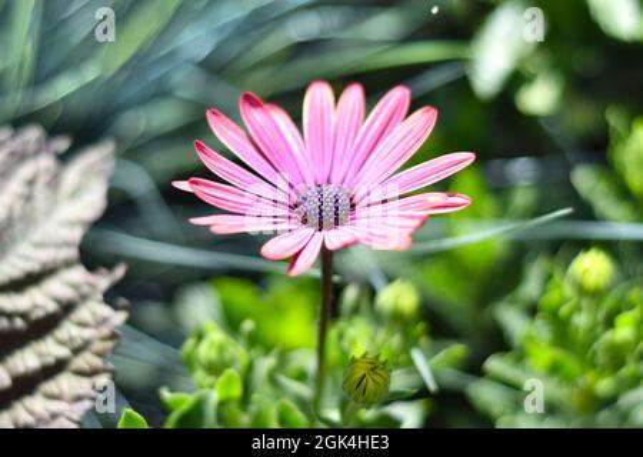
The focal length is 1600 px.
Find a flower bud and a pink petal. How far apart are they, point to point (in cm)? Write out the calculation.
Flower bud: pixel (212, 354), depth ≈ 37.3 cm
Pink petal: pixel (422, 176), depth ≈ 32.3 cm
Difference across the image ≈ 6.1 cm
Depth difference = 37.3 − 32.3 = 5.0 cm
Total distance = √(difference across the image² + depth difference²) = √(6.1² + 5.0²) = 7.9 cm
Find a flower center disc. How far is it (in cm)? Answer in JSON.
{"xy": [323, 206], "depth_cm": 33.1}
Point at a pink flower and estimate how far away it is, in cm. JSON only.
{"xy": [325, 173], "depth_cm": 34.2}
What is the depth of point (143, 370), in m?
0.431
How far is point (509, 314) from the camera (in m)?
0.413
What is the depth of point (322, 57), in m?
0.490
